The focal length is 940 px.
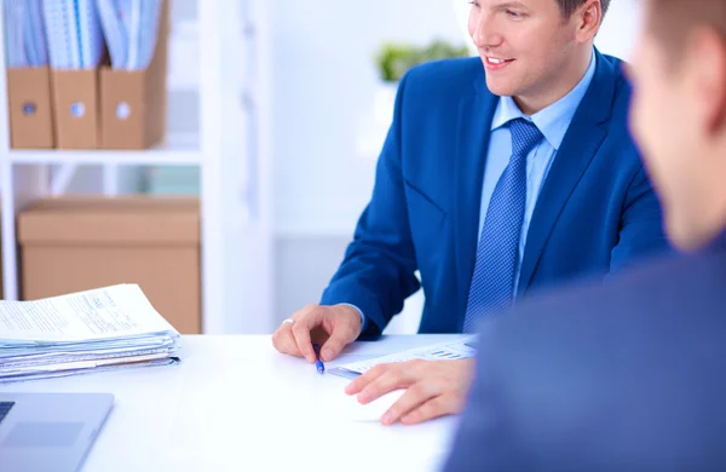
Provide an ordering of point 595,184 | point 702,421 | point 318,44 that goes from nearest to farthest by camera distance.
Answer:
point 702,421, point 595,184, point 318,44

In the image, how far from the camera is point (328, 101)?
3.91 meters

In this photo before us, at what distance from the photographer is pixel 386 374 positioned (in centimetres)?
117

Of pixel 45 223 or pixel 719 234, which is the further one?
pixel 45 223

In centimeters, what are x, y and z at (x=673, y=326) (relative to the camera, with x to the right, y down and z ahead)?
(16, 5, 49)

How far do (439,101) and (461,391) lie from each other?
27.2 inches

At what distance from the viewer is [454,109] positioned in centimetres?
166

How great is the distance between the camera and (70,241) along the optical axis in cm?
238

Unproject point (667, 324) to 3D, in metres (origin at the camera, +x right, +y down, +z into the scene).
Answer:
(0.16, 0.05, 0.49)

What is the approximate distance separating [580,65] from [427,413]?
0.74m

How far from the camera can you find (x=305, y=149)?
12.9ft

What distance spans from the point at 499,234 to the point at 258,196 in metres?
1.80

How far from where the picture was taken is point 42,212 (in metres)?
2.43

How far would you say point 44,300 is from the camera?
1.41 m

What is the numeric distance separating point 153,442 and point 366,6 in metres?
3.06

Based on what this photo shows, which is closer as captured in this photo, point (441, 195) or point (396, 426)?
point (396, 426)

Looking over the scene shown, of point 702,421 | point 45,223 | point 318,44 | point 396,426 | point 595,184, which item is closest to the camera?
point 702,421

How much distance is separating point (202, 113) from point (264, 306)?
0.97 m

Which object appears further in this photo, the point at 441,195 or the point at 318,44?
the point at 318,44

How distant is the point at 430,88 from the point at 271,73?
2.16m

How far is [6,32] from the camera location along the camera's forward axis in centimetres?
237

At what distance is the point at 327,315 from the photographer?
1.40 m

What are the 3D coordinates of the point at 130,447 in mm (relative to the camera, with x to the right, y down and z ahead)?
(-258, 234, 1038)
